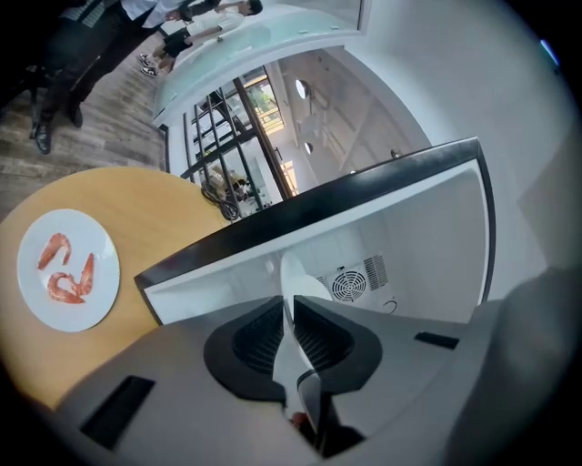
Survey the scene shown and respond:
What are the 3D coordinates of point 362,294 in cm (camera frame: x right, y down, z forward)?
(18.2, 16.0, 29.5)

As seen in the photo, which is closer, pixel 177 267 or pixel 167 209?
pixel 177 267

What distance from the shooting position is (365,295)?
0.295 m

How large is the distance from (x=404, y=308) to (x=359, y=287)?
0.511 feet

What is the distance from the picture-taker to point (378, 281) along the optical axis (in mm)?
287

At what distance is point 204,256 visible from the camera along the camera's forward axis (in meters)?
0.100

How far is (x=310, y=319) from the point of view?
0.082 m

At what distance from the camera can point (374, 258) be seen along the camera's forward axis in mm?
283

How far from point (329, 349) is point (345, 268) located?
253mm

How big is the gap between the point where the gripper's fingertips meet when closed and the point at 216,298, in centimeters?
21.6

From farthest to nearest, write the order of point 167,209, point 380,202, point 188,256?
point 167,209, point 188,256, point 380,202

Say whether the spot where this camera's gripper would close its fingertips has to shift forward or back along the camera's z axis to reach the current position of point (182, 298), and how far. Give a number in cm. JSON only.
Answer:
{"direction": "forward", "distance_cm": 6.1}

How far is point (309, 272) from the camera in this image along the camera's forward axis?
0.309 meters

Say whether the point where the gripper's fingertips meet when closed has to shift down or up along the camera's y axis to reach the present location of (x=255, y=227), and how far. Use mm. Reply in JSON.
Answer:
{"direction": "up", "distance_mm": 54}

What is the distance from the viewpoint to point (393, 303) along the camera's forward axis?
11.30 inches

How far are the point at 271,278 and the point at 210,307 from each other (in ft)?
0.485

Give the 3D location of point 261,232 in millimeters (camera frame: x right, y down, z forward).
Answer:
(-18, 2, 93)

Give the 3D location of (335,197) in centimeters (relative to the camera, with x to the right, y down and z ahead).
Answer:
(3.0, -2.0, 8.4)

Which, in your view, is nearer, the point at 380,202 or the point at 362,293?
the point at 380,202

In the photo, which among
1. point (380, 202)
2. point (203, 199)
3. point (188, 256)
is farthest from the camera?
point (203, 199)

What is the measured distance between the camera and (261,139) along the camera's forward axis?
926 millimetres

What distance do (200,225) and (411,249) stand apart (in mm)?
503

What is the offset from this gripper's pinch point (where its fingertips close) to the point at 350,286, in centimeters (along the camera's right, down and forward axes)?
(13.8, 8.0, 18.3)

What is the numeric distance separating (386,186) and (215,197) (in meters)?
0.486

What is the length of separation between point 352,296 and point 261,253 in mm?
304

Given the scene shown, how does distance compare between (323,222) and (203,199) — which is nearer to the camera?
(323,222)

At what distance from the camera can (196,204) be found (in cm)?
35.9
